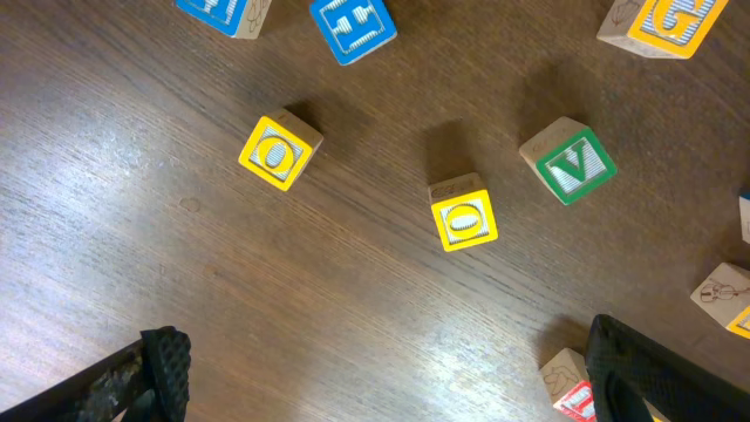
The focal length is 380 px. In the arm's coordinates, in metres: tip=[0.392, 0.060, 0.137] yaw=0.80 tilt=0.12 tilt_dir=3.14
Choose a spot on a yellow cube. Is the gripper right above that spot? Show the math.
Yellow cube: pixel (459, 197)
Where the gripper would land: (393, 180)
Offset right in the image ~ 0.035 m
Offset up in the image ~ 0.001 m
Image right, in the arm's axes = (cos(yaw), sin(yaw)) = (cos(0.80), sin(0.80)) = (0.697, 0.717)
Image up, in the arm's axes = (-sin(yaw), cos(yaw)) = (-0.717, 0.697)
Move = offset right * image right + offset up * image up = 0.035 * (0.697, 0.717) + 0.001 * (-0.717, 0.697) = (0.024, 0.026) m
Goal = tip + move = (0.392, 0.060) + (0.024, 0.026) = (0.416, 0.086) m
Distance to move = sqrt(0.024**2 + 0.026**2) = 0.035 m
Lined up (within 0.02 m)? 0.035 >= 0.02, so no
